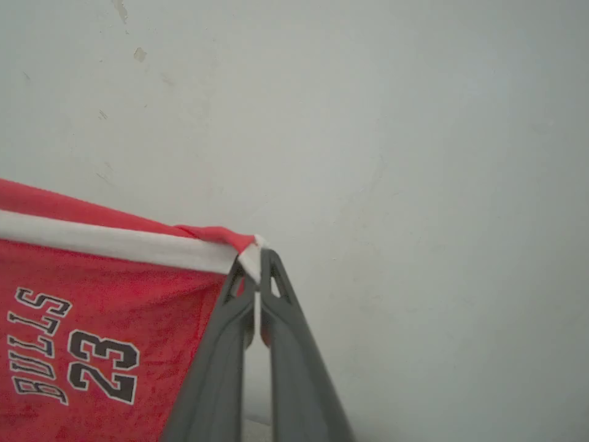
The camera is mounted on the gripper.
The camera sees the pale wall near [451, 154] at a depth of 38 cm.
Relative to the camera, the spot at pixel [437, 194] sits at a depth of 40 cm.
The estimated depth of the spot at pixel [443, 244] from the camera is 42 cm.
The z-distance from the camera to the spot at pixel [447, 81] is 37 cm.
